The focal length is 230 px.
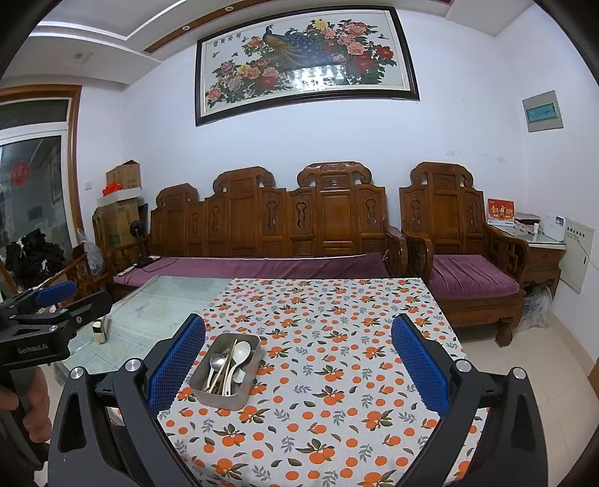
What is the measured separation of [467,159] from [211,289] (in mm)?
1897

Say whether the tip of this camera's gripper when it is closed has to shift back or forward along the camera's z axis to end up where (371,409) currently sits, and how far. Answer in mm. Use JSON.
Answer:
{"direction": "forward", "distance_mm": 238}

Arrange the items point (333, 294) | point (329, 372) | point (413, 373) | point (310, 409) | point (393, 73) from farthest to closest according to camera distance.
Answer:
point (393, 73) > point (333, 294) > point (329, 372) > point (310, 409) > point (413, 373)

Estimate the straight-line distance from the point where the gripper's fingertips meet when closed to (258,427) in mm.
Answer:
380

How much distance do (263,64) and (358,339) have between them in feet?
6.492

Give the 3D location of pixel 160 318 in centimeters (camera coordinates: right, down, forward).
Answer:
(-52.6, 25.3, 74.5)

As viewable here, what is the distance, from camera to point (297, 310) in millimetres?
769

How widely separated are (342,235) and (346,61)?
1346 millimetres

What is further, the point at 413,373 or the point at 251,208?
the point at 251,208

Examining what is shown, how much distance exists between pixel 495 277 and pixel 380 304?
2.686 feet

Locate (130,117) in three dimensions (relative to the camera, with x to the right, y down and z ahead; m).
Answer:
(-1.907, -1.541, 1.760)

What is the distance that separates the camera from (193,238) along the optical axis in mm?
1846

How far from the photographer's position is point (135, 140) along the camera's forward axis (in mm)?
1832

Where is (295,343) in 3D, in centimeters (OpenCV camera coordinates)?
(-0.5, 25.0, 60.2)

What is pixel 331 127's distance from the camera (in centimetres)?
147.3

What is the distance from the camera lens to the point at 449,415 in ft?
0.145

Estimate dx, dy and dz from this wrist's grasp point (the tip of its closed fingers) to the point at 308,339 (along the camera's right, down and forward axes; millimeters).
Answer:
(29, 206, 486)

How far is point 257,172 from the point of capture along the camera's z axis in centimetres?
165.6

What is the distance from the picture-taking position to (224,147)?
1.680 m

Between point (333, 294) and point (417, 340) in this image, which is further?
point (333, 294)

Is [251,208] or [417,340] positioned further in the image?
[251,208]

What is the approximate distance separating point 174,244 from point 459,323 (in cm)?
222.1

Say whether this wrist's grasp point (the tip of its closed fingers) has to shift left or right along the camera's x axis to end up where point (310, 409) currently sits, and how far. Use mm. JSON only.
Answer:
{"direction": "right", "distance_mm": 24}

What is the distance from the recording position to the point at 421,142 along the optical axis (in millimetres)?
1349

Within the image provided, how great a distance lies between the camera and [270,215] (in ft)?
5.505

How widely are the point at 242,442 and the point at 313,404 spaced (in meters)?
0.166

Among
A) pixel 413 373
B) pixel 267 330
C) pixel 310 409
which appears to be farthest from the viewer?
pixel 267 330
